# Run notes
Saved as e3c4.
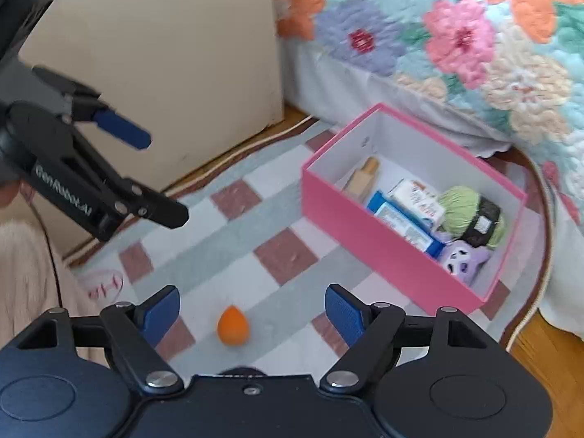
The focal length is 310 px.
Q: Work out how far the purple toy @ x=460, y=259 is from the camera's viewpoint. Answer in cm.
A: 34.6
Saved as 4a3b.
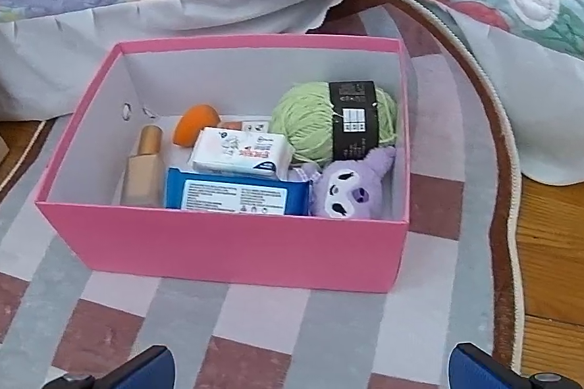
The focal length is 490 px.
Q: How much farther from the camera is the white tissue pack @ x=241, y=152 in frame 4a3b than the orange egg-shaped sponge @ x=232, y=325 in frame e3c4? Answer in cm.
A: 6.1
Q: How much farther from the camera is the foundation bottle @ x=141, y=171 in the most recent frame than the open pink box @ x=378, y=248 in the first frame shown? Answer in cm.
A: 7.9
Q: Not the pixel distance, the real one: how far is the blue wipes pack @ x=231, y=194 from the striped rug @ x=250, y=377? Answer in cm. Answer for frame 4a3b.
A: 15.2
